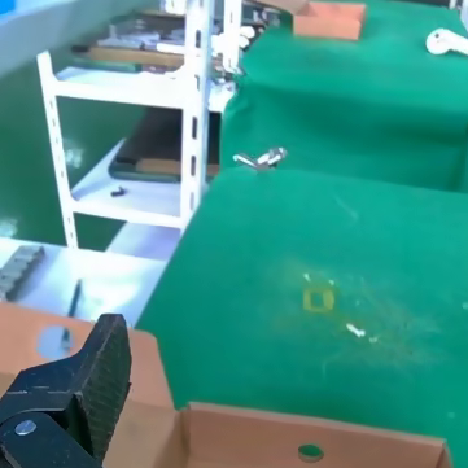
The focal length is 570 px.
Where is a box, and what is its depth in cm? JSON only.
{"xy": [329, 20], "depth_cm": 145.4}
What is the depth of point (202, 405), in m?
0.375
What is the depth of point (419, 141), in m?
1.215
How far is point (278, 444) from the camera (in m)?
0.384
